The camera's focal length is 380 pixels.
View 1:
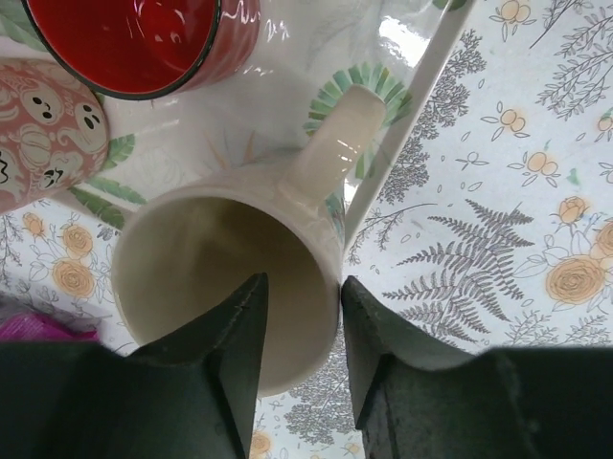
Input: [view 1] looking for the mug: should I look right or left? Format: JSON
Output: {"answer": "left"}
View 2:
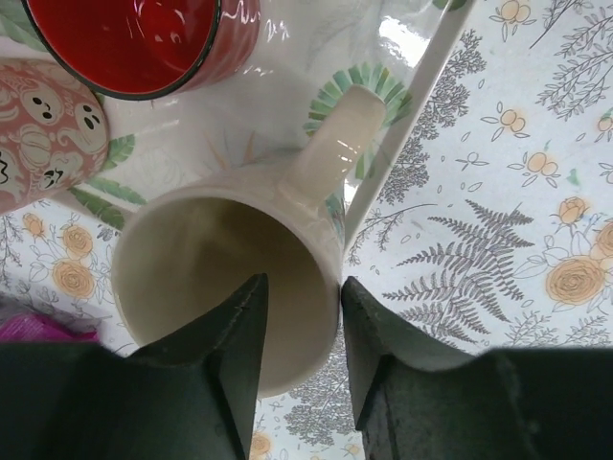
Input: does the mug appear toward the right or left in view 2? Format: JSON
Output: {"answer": "left"}
